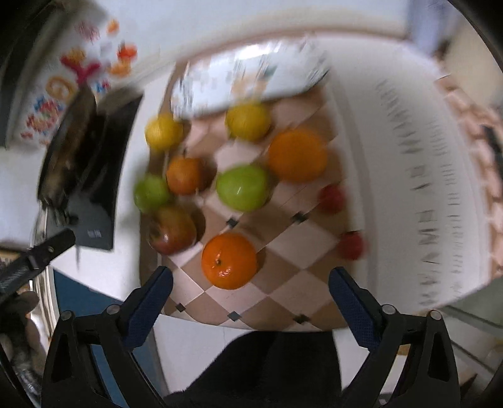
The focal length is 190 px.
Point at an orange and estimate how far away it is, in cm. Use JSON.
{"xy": [229, 257], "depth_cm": 18.4}
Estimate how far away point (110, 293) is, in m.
0.28
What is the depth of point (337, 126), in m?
0.21
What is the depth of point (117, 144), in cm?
34.3
